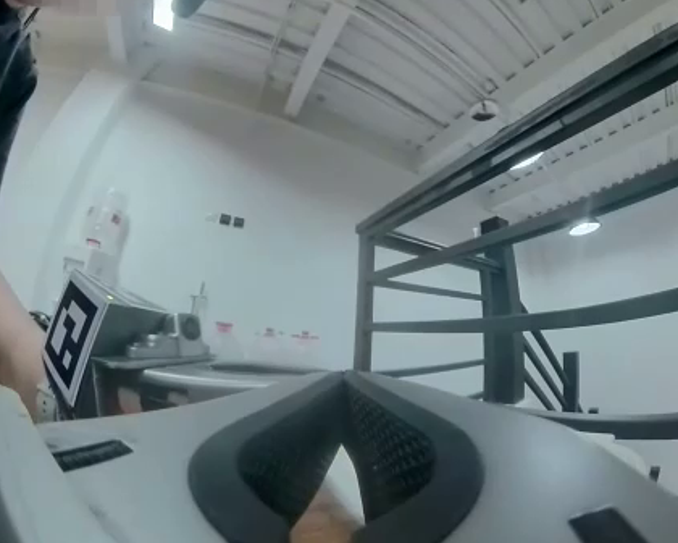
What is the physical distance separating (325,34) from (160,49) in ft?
6.72

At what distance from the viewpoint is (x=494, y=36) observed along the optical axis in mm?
1562

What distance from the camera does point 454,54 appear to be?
1.88m

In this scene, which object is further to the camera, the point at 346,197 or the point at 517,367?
the point at 346,197

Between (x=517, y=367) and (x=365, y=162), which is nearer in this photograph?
(x=517, y=367)

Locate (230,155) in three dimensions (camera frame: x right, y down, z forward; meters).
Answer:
(-1.171, -1.205, 2.303)

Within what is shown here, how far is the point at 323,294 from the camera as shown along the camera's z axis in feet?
8.05

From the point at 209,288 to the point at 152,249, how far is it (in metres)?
0.63

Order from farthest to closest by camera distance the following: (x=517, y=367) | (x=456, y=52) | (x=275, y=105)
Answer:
(x=275, y=105) → (x=456, y=52) → (x=517, y=367)

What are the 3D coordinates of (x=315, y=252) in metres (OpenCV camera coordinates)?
(-0.244, -0.190, 2.519)

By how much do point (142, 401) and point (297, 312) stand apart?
87.82 inches

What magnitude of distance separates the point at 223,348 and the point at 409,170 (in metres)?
3.29

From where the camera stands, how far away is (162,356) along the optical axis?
0.14 metres

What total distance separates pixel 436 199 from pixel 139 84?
3.48 meters

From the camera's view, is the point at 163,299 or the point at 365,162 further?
the point at 365,162

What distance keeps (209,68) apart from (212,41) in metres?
0.39

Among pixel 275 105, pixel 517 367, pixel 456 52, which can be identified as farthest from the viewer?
pixel 275 105

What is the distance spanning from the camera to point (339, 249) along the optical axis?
104.10 inches

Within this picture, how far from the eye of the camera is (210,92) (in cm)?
224.1

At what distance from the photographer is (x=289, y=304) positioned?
7.531ft

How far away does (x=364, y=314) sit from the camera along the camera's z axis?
972mm

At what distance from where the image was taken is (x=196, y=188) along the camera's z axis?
211.3 centimetres

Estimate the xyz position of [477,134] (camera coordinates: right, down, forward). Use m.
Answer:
(1.776, -1.717, 2.577)
